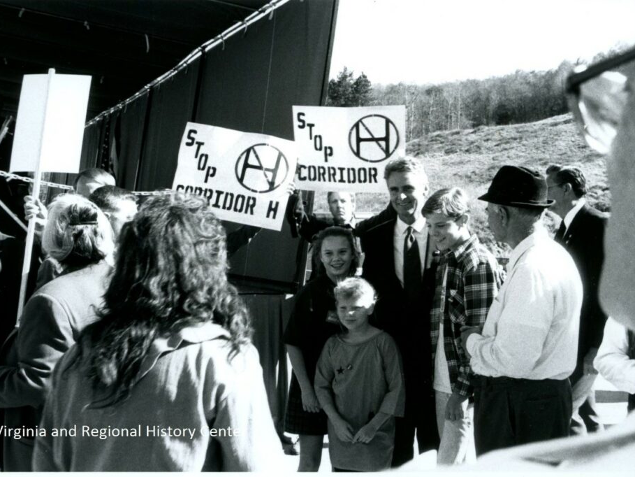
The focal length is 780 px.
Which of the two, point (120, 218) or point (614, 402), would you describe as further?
point (614, 402)

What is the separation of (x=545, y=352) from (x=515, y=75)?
4374mm

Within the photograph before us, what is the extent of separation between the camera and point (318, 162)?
13.4 ft

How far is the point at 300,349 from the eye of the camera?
367cm

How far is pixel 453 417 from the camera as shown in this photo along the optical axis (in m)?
3.28

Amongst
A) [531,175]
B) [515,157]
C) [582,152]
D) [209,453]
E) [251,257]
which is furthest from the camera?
[515,157]

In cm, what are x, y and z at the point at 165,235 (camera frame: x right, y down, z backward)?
(-34, -1, -175)

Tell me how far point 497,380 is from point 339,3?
9.34ft

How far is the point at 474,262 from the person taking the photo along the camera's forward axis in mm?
3293

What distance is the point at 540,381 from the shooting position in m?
2.85

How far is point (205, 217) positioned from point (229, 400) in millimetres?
446

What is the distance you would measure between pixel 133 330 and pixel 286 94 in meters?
3.73

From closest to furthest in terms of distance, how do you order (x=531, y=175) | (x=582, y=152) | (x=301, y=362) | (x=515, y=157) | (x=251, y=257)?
(x=531, y=175) → (x=301, y=362) → (x=251, y=257) → (x=582, y=152) → (x=515, y=157)

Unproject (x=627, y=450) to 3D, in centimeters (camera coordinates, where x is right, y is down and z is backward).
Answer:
(16, 11, -40)

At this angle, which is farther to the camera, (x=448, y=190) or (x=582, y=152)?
(x=582, y=152)

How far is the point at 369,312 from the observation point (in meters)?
3.46

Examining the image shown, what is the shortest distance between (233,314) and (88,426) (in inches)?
15.3

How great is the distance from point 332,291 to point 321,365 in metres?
0.37

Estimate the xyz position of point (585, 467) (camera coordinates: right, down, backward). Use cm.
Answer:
(15, 13, -43)

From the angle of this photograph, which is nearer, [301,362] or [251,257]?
[301,362]

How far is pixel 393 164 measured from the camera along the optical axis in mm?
3687

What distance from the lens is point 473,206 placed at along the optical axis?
11.2 metres

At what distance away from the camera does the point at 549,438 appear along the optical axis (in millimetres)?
2855
